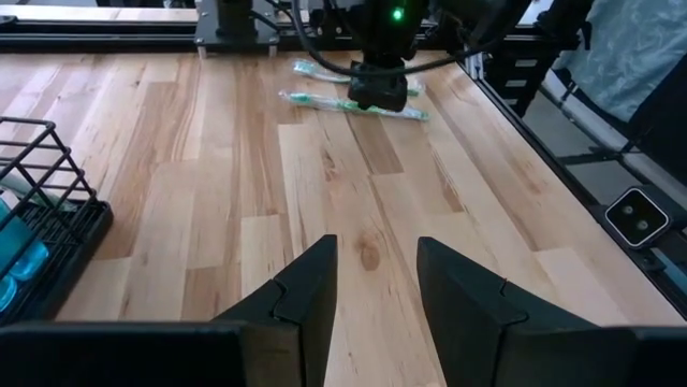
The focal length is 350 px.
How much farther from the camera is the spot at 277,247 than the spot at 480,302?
About 9.4 inches
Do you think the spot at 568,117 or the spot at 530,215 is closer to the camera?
The spot at 530,215
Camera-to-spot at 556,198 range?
About 15.0 inches
